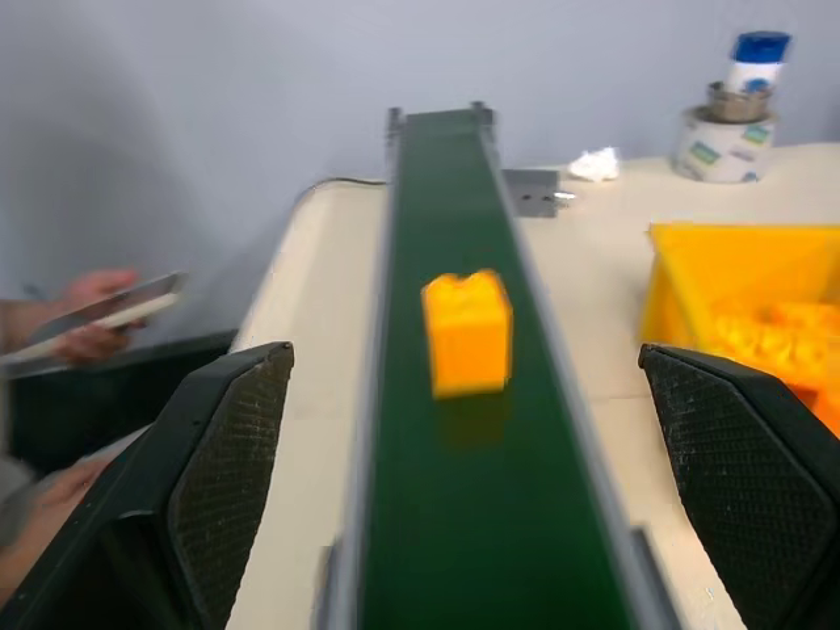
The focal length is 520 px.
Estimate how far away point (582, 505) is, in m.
0.16
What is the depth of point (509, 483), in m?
0.17
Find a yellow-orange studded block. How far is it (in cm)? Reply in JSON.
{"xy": [467, 311], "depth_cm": 19.5}
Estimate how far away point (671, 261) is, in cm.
27.9
